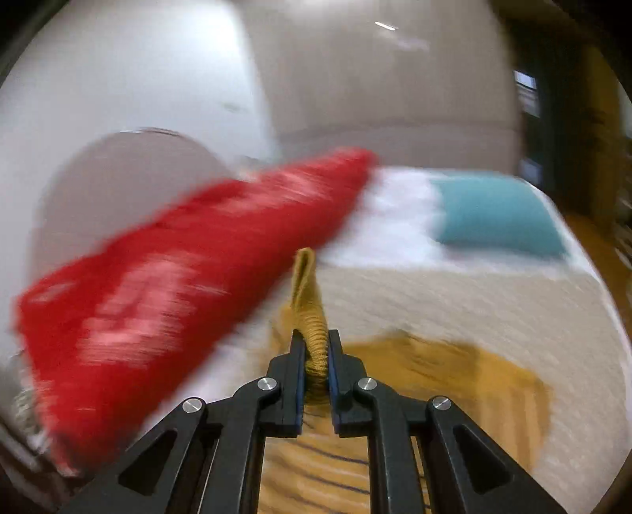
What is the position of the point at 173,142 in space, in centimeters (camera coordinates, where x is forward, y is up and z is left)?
(115.0, 78.2, 84.6)

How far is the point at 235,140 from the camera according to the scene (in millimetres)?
1663

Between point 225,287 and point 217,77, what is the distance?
6.139 ft

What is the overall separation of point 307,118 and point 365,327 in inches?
77.17

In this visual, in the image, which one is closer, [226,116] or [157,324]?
[157,324]

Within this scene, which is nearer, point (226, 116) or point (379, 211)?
point (379, 211)

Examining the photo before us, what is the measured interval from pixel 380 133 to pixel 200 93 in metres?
1.404

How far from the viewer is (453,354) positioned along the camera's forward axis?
29.1 cm

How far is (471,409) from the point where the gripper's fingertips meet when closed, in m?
0.257

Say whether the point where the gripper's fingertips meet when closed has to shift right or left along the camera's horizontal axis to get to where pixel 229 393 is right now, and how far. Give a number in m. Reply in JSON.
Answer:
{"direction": "left", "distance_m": 0.131}

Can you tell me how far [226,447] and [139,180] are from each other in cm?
143.2

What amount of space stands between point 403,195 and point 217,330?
70.4 cm

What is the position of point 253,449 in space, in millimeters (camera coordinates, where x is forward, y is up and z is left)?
(53, -49, 16)

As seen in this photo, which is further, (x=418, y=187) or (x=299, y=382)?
(x=418, y=187)

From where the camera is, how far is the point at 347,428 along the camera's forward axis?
0.070 m

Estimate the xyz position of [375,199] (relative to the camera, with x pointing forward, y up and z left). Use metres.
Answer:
(0.797, 0.249, -0.219)

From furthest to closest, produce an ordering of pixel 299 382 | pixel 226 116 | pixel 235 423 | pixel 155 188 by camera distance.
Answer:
1. pixel 226 116
2. pixel 155 188
3. pixel 299 382
4. pixel 235 423

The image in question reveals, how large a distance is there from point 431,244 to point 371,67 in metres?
1.643

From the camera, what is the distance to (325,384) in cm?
9.6

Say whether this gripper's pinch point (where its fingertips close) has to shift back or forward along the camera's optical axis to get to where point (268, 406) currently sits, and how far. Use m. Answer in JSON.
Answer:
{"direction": "back", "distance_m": 0.054}

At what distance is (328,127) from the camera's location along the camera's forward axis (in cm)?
175.3

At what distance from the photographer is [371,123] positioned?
160.3 cm

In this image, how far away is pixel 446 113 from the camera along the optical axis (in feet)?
4.227

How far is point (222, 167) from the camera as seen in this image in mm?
1528

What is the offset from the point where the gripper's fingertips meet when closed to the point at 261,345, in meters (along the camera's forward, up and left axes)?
(0.268, -0.091, 0.088)

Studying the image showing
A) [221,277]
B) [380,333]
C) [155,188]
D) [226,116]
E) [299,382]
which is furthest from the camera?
[226,116]

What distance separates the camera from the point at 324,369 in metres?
0.098
